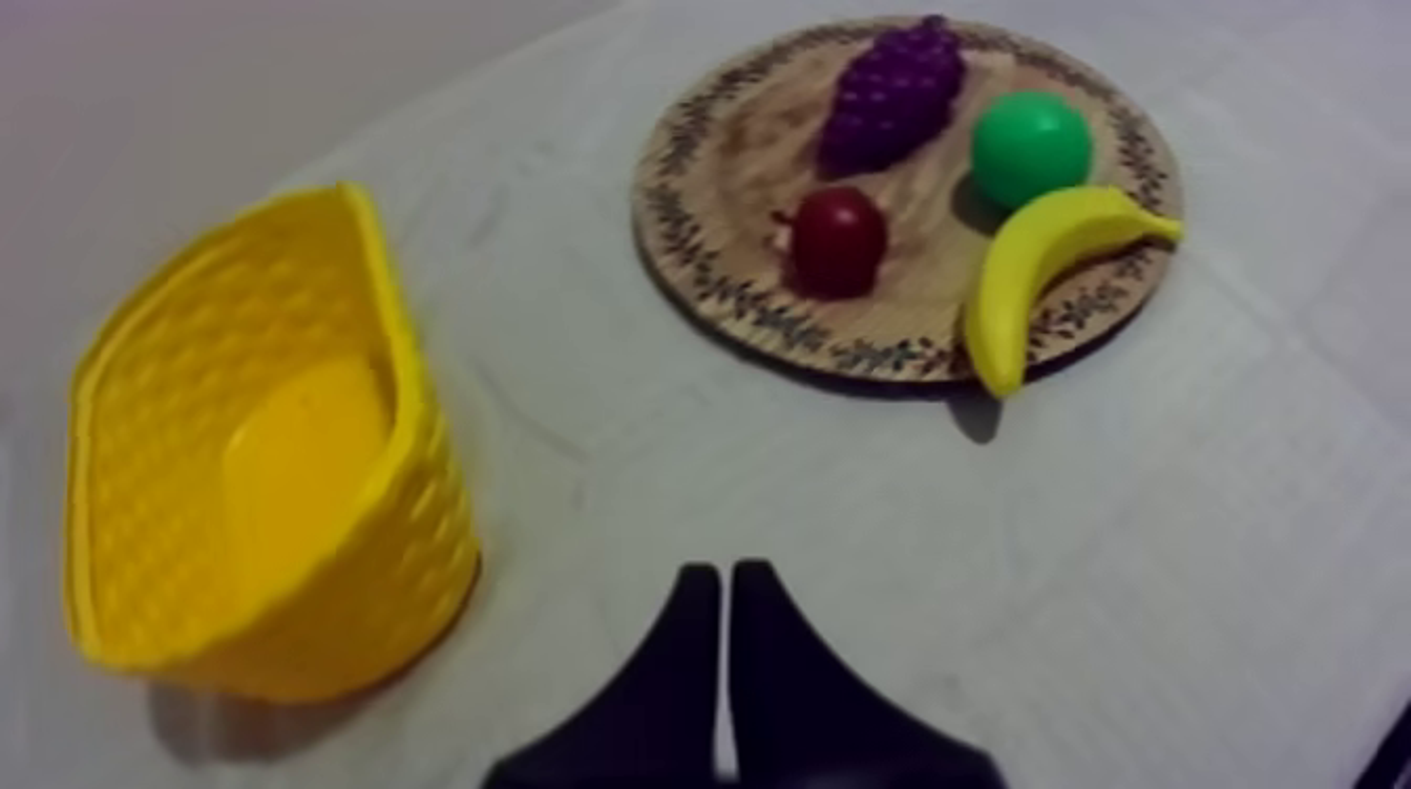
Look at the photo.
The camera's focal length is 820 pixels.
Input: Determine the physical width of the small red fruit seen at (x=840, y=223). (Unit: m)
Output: Best guess: 0.047 metres.
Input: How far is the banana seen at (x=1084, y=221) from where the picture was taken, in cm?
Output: Roughly 35.3 centimetres from the viewpoint.
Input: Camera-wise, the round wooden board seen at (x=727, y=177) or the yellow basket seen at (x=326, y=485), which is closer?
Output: Should be the yellow basket.
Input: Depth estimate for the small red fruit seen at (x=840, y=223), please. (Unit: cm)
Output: Roughly 37.3 centimetres.
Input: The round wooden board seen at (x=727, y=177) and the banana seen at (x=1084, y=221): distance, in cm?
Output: Somewhere around 20.4 centimetres.
